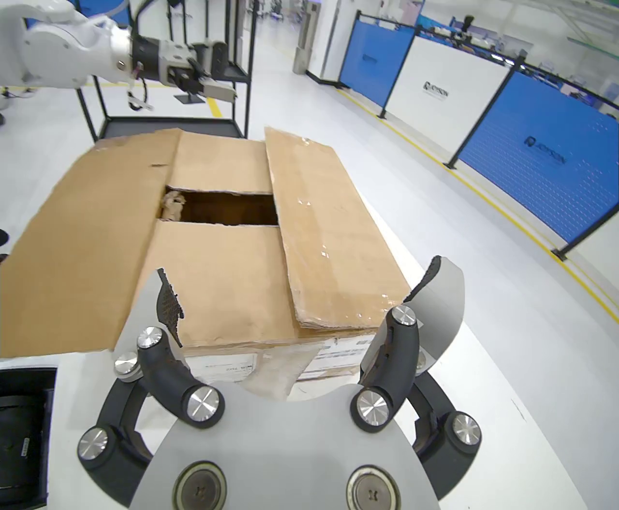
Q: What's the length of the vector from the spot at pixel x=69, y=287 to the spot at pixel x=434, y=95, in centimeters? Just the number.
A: 371.9
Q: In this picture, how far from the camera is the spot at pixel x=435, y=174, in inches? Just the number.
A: 94.2
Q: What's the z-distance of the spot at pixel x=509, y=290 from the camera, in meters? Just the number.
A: 1.432
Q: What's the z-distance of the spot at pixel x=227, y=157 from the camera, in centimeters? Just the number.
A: 31.6
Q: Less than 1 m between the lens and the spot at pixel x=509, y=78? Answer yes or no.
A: No.
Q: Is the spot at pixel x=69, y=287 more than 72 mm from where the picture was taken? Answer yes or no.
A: Yes.
